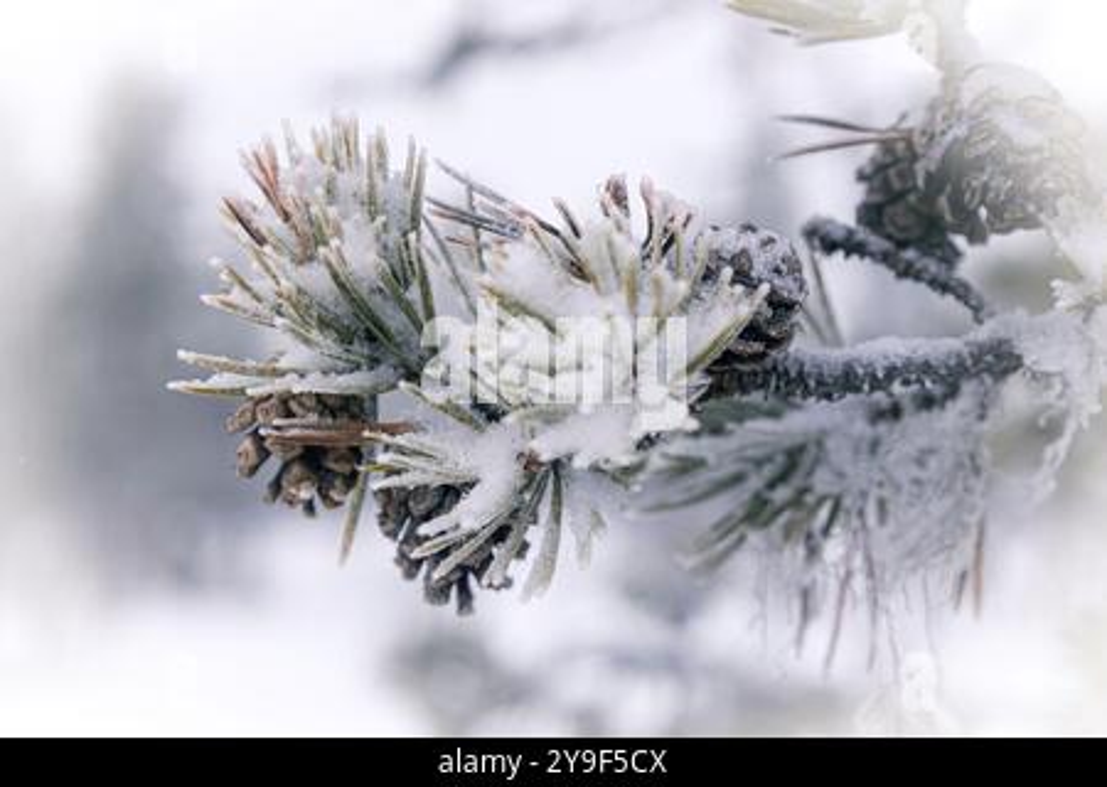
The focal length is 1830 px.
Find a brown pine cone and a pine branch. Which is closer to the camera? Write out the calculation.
Brown pine cone: at (409, 539), depth ≈ 45.3 cm
Pine branch: at (896, 261), depth ≈ 50.4 cm
Comparison: 45.3 < 50.4
Closer: brown pine cone
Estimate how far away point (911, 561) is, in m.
0.460
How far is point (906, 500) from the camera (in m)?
0.449
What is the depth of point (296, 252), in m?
0.427
